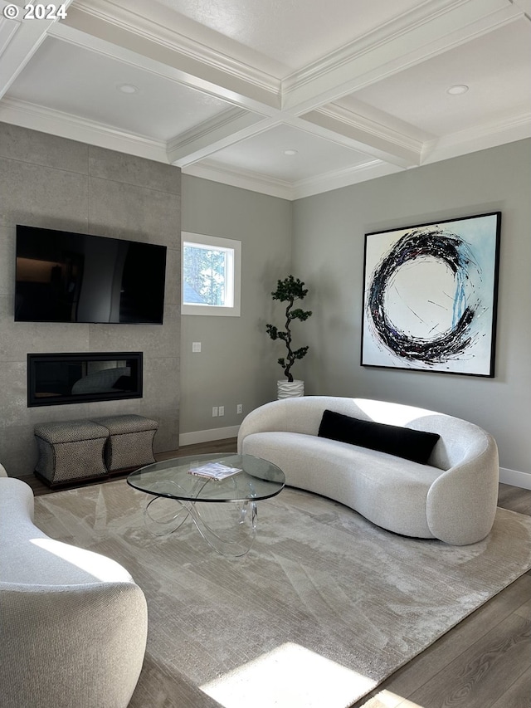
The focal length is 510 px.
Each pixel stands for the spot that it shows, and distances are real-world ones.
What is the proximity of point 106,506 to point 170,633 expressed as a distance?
160 cm

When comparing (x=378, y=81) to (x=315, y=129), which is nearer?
(x=378, y=81)

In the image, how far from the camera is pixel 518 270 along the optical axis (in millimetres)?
4184

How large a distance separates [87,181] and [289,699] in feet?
13.7

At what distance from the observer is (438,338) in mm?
4684

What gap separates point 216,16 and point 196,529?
3.05m

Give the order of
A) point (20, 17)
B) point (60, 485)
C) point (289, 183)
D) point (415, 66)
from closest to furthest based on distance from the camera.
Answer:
point (20, 17), point (415, 66), point (60, 485), point (289, 183)

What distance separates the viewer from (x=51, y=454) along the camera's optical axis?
4008mm

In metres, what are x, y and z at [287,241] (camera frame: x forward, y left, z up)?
(6.28, -0.27, 1.37)

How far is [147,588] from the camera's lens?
2.50m

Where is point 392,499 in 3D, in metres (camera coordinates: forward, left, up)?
(3.18, -0.79, -0.90)

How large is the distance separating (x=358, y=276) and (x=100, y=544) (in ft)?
12.2

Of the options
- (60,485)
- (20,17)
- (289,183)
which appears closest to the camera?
(20,17)

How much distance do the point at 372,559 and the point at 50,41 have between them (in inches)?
143

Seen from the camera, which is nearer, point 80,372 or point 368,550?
point 368,550

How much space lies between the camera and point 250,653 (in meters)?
2.04

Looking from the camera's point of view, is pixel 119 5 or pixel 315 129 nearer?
pixel 119 5

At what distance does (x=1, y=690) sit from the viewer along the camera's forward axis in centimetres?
138

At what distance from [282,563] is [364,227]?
147 inches

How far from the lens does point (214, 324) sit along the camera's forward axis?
562 centimetres

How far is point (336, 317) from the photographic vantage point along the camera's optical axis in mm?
5727

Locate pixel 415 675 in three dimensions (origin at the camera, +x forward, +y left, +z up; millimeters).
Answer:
(1938, -566, -1215)

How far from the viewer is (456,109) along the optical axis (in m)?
4.07
